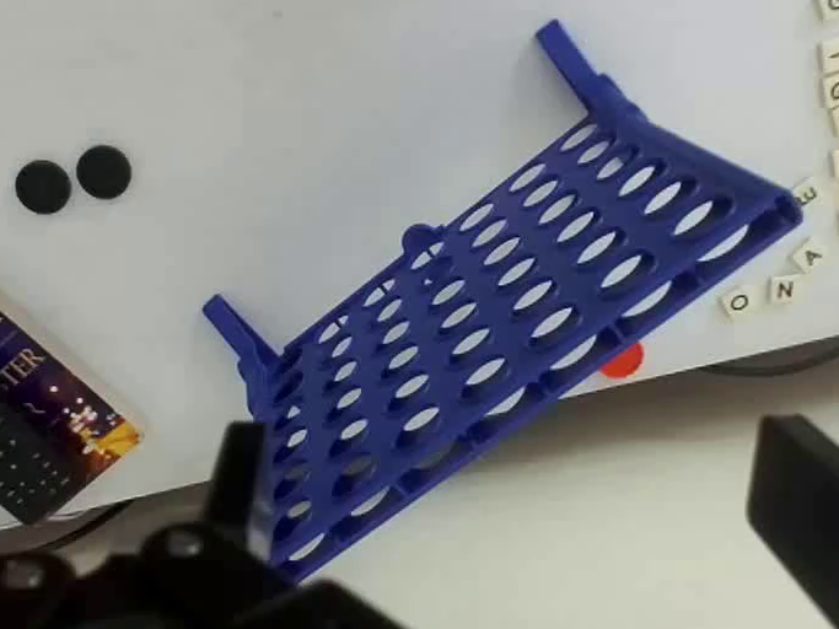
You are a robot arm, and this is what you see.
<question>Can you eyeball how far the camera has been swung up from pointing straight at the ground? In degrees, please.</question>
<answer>roughly 24 degrees</answer>
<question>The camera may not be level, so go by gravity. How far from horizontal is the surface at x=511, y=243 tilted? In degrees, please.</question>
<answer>roughly 90 degrees</answer>
